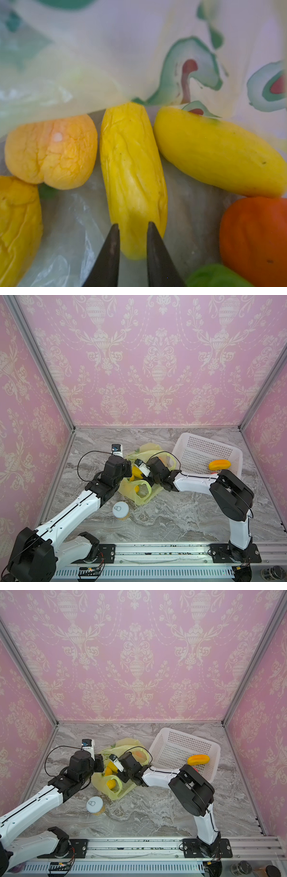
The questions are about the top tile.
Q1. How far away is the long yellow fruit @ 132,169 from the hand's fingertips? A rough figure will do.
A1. That's about 0.04 m.

